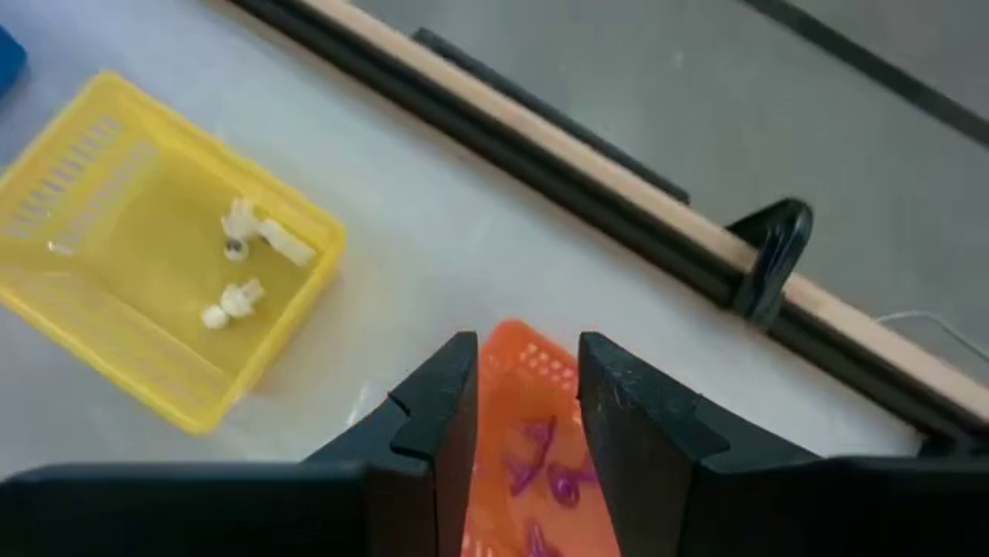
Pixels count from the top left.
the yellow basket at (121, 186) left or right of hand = left
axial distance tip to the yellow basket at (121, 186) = 18.0 centimeters
